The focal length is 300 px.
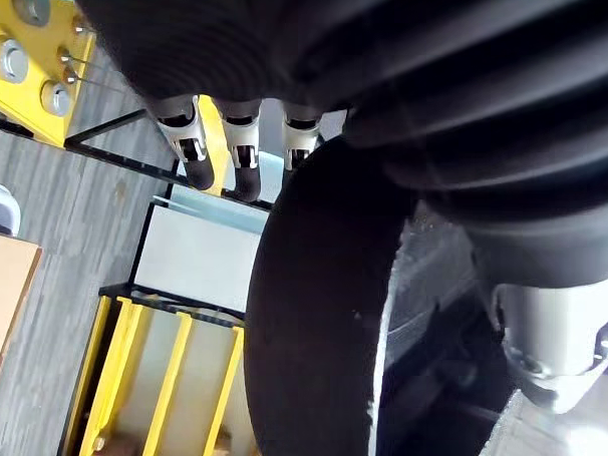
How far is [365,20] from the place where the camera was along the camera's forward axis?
60 mm

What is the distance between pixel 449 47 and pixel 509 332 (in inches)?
3.47

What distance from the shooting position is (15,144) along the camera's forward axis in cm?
100.1

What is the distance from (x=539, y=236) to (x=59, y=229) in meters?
1.661

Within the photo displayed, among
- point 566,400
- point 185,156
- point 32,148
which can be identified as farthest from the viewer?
point 32,148

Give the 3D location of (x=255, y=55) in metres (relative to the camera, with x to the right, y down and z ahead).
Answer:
(-0.011, -0.038, 0.070)

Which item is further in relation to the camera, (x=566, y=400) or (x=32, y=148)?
(x=32, y=148)

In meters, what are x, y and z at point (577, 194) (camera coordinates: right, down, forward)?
(0.057, -0.007, 0.063)

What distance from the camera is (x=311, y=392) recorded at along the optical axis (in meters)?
0.081

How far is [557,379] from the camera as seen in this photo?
0.104 m

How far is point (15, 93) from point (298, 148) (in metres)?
0.932

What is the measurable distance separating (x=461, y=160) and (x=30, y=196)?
4.818 ft

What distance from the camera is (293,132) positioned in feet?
0.497

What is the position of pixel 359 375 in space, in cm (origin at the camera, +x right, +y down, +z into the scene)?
(1.4, 3.7, 7.4)

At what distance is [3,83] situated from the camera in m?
0.694

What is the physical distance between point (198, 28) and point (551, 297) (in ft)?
0.357

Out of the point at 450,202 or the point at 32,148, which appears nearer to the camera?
the point at 450,202

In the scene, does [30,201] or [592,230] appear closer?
[592,230]

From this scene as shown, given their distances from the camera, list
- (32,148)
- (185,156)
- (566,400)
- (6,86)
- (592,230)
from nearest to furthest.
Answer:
(592,230) → (566,400) → (185,156) → (6,86) → (32,148)

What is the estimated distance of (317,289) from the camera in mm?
80

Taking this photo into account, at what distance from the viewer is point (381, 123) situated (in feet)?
0.245

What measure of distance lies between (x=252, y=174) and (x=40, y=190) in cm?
136.4

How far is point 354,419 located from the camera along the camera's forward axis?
0.075 meters
